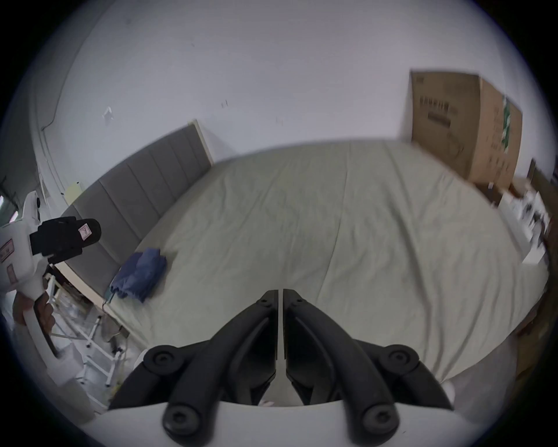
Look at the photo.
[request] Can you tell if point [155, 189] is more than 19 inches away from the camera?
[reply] yes
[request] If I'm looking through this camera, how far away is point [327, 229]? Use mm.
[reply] roughly 451 millimetres
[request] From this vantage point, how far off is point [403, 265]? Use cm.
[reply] roughly 30.3 centimetres
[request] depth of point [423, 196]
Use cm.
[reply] roughly 46.0 centimetres
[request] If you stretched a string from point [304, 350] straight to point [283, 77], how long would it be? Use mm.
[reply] roughly 1153 millimetres
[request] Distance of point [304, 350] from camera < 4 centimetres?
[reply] no
